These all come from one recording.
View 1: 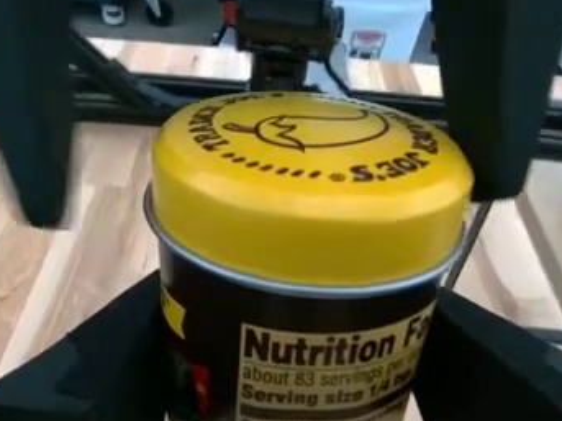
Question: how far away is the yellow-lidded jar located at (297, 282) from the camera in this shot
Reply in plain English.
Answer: Approximately 68 millimetres.

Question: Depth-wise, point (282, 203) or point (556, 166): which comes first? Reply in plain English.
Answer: Point (282, 203) is closer to the camera.

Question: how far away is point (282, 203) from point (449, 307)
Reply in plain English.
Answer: Looks like 41 millimetres.

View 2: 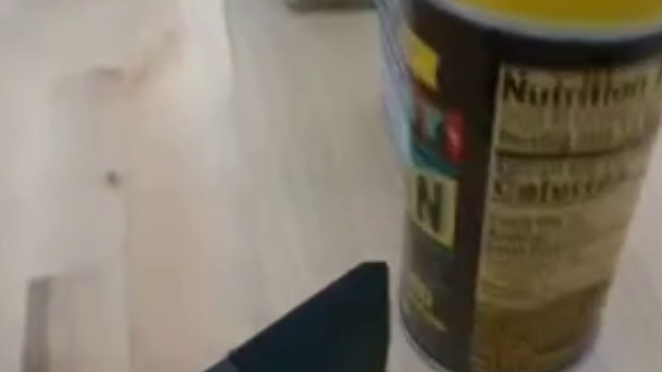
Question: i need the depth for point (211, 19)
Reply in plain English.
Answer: Point (211, 19) sits about 528 millimetres away.

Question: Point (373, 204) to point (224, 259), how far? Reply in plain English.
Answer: Approximately 195 millimetres.

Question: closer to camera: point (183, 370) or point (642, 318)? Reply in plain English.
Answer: That would be point (642, 318).

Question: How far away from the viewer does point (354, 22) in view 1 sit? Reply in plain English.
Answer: Roughly 1556 millimetres.

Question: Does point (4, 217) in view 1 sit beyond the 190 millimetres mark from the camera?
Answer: Yes

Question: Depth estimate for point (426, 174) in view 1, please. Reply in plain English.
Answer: Estimated at 73 millimetres.

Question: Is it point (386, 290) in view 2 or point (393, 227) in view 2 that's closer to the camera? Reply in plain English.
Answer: Point (386, 290) in view 2 is the nearer one.

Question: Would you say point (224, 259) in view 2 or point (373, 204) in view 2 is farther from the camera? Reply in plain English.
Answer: That would be point (224, 259) in view 2.

